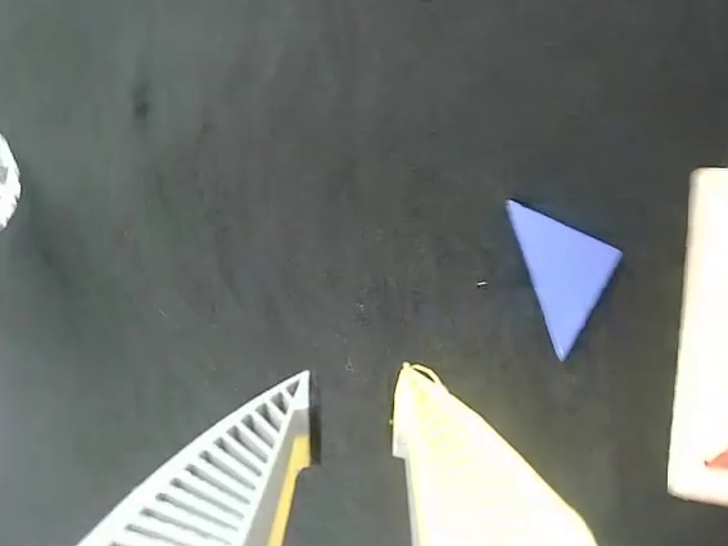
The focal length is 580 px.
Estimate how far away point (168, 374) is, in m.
0.270
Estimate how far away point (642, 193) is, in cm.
23.3
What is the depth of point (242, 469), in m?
0.098
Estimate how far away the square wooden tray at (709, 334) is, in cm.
21.9
